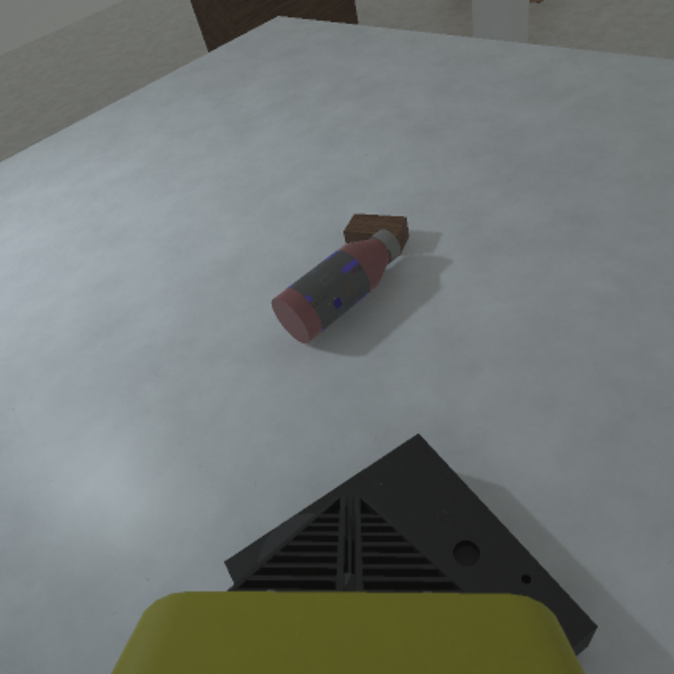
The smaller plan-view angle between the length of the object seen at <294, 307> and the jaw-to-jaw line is 45 degrees.
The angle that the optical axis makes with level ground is 44 degrees.
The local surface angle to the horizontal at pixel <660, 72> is 0 degrees.
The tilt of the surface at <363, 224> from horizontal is 1 degree.
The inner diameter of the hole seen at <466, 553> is 1.4 cm.
